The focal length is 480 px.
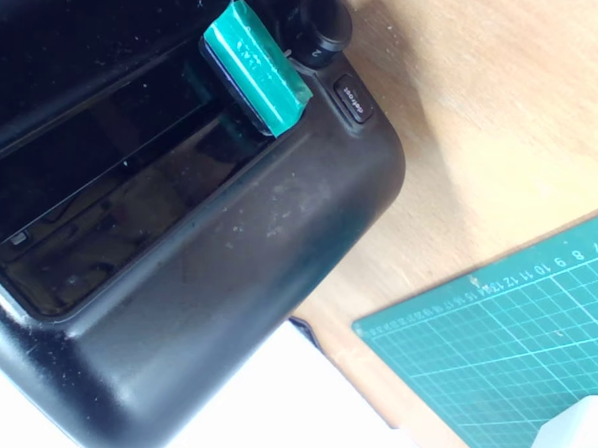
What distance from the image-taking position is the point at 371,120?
10.35 inches

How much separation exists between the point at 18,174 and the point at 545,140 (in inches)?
9.49

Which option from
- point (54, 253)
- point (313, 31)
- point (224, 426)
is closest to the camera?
point (54, 253)

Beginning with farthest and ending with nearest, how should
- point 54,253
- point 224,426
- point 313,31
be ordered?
point 224,426 > point 313,31 > point 54,253

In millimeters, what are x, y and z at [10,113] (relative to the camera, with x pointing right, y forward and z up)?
(-103, 170, 40)

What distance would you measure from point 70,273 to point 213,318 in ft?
0.193

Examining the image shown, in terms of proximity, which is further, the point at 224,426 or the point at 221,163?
the point at 224,426

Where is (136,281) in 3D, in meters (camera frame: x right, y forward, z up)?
(-0.061, 0.180, -0.022)

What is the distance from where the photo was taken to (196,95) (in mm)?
212

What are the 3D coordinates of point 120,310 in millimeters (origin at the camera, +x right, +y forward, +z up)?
(-66, 176, -32)

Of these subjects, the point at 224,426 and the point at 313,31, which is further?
the point at 224,426

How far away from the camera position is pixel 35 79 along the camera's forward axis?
17.7 centimetres

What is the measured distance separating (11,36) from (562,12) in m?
0.225

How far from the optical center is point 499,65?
0.250 m

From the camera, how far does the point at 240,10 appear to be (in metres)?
0.199

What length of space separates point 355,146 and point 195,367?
0.136 metres

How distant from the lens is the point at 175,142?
202mm

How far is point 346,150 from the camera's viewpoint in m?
0.251

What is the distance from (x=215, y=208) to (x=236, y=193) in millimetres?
13

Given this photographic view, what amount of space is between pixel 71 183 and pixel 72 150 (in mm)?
13

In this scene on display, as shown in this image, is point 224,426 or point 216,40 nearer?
point 216,40

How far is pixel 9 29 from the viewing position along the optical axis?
0.178m

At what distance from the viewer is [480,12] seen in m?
0.242
